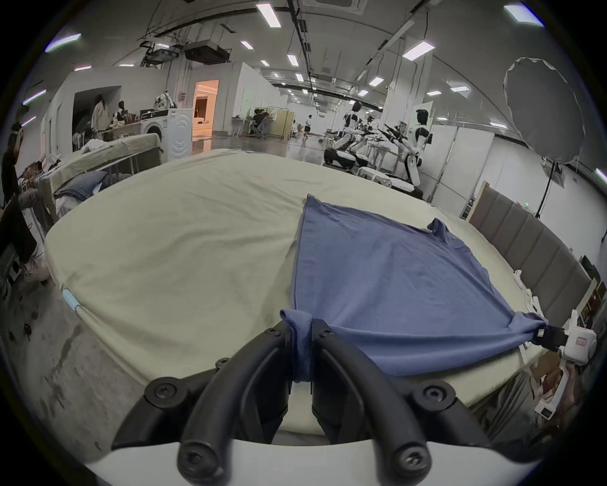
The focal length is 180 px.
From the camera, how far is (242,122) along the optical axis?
5777mm

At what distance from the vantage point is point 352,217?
437 mm

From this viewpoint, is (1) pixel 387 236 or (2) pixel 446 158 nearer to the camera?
(1) pixel 387 236

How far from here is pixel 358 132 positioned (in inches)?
125.60

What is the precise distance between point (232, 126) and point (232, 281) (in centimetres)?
761.3

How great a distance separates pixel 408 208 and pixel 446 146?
3.429 metres

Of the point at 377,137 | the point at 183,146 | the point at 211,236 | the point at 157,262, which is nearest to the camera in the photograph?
the point at 157,262

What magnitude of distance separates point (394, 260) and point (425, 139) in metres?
2.647

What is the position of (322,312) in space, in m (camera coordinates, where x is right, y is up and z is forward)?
(0.020, -0.075, 0.187)

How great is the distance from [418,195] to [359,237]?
2685 mm

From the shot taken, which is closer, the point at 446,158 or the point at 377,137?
the point at 446,158

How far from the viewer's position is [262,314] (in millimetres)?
200

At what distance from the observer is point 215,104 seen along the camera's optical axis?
505.0cm

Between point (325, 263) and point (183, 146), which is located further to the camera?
point (183, 146)

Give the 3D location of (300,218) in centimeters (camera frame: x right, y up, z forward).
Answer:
(-0.8, 5.6, 39.7)

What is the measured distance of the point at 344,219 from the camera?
416 millimetres

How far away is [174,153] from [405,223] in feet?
8.933

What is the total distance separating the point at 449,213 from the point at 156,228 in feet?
5.152

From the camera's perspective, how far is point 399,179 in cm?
237.7

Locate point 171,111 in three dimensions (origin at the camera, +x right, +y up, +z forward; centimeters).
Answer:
(-164.5, 164.0, 141.5)

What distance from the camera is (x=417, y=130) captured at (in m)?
1.905

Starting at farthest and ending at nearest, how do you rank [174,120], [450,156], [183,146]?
[450,156], [183,146], [174,120]

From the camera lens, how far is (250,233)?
320 millimetres
